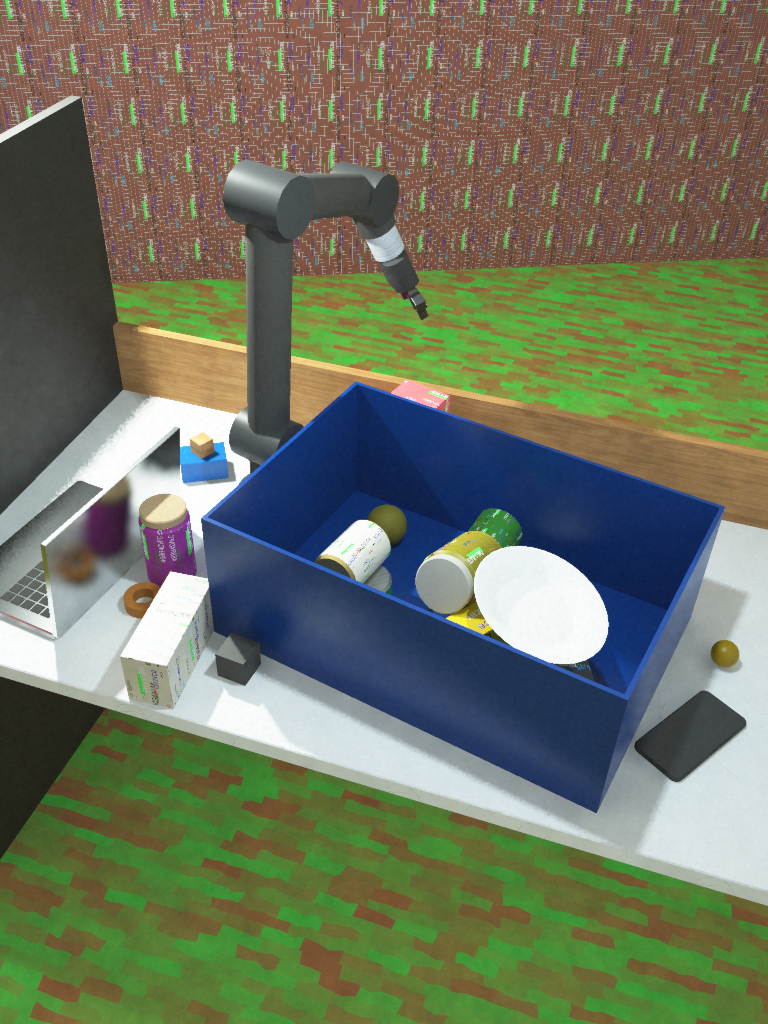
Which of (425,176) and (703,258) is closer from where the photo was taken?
(425,176)

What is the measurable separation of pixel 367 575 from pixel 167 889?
832mm

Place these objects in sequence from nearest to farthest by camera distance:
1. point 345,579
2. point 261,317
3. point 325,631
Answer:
1. point 345,579
2. point 325,631
3. point 261,317

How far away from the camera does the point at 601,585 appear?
1587mm

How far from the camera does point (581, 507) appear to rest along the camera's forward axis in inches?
59.93

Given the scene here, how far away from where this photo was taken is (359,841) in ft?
6.506

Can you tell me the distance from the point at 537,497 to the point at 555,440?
21.1 cm

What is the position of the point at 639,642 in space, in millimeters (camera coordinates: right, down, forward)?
(378, 193, 1495)

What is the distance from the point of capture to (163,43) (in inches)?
127.15

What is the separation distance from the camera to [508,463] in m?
1.547

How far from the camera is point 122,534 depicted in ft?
4.991

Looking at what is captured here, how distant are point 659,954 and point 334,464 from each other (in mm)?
1065

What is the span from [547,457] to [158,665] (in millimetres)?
634

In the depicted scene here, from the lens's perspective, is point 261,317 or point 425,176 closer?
point 261,317

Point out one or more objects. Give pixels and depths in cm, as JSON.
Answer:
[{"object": "phone", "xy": [690, 735], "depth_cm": 136.0}]

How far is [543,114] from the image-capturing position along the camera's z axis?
3.541 m

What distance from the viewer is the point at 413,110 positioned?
347.2 centimetres

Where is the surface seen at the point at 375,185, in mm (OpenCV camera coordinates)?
(-14, -540, 1671)
